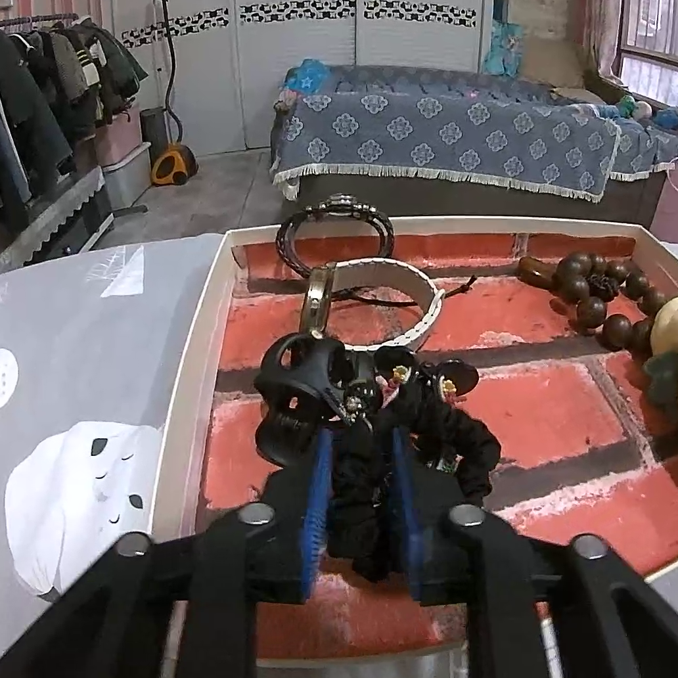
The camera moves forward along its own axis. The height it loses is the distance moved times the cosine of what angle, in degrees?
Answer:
47°
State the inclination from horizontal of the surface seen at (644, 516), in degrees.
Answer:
1°
